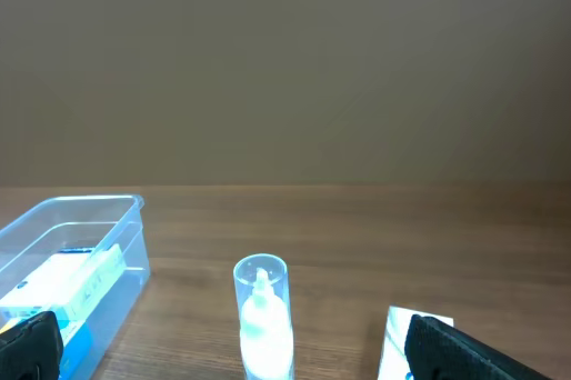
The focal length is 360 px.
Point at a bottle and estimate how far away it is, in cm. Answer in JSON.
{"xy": [254, 288], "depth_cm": 19.3}
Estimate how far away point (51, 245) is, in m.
0.412
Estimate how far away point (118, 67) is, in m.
0.587
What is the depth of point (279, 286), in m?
0.194
